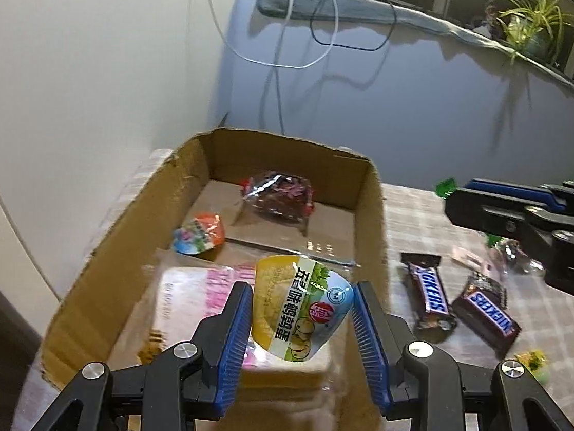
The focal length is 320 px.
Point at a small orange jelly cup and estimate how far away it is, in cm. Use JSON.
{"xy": [201, 232], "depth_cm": 24.1}
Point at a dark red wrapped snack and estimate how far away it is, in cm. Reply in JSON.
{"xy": [281, 194], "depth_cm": 27.4}
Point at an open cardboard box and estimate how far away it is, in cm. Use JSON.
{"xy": [373, 196], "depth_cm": 25.9}
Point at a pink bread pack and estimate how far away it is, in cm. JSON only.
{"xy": [201, 294], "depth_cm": 17.0}
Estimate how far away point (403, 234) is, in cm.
30.9
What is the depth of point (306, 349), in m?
0.115
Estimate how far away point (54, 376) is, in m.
0.105
